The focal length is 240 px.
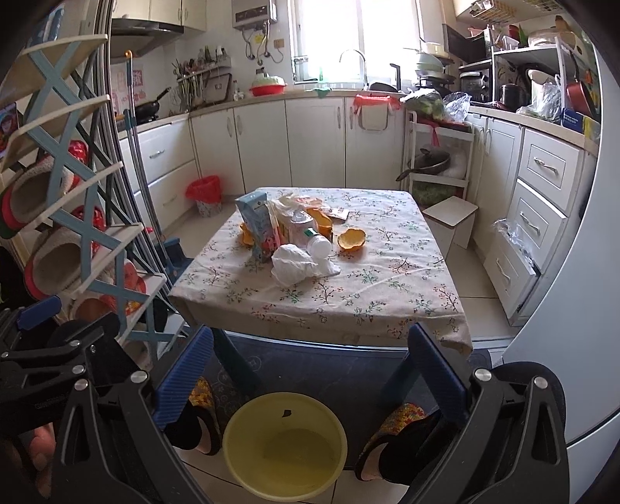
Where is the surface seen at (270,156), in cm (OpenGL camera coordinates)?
(-26.5, 69.9, -149.2)

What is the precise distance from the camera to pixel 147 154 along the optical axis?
3.546 ft

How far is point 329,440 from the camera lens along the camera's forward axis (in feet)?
1.47

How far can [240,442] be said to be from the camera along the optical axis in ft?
1.16

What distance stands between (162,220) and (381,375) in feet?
4.91

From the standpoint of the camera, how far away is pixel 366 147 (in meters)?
1.34

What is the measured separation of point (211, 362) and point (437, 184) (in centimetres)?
138.4

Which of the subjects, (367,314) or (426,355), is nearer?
(426,355)

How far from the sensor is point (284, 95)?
48.17 inches

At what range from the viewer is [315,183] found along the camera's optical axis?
156.2 centimetres

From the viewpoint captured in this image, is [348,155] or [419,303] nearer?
[419,303]

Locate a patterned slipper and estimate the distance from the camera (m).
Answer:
(202,411), 0.482 m

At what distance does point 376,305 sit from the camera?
335 mm

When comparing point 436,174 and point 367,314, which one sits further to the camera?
point 436,174

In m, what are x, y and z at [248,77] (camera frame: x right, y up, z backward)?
(-0.528, 1.561, -1.549)

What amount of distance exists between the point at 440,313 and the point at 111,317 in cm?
37.8

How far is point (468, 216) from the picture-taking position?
3.054ft

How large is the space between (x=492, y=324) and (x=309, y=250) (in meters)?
0.84
